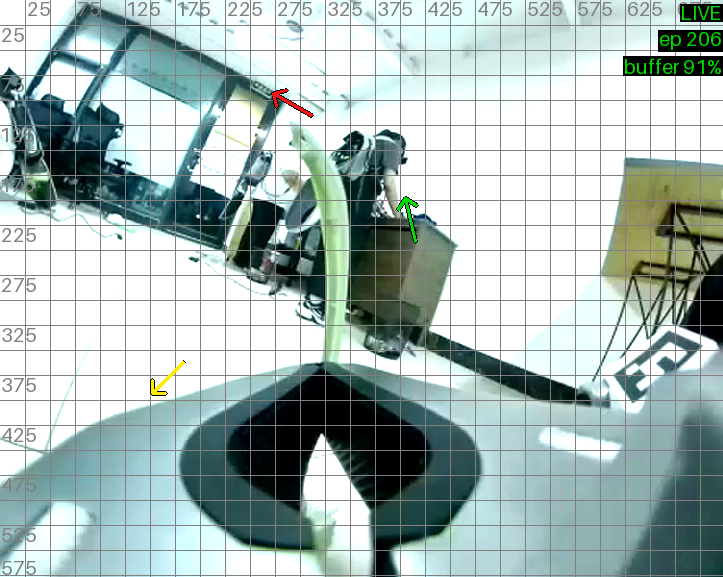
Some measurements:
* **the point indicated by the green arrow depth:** 2.11 m
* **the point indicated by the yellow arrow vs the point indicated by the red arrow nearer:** the point indicated by the yellow arrow
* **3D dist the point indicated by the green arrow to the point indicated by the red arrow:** 2.91 m
